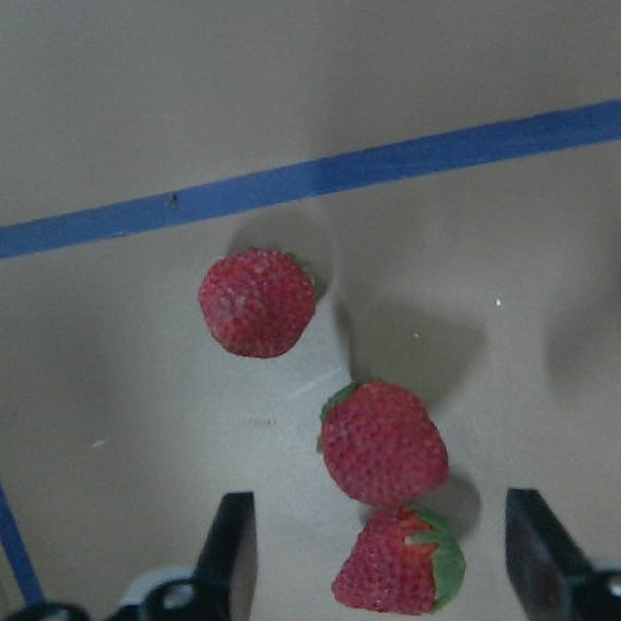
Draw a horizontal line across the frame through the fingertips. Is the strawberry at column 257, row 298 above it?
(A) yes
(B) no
A
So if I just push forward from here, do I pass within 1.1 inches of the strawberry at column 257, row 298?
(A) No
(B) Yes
A
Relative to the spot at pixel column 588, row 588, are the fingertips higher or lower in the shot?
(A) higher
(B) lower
A
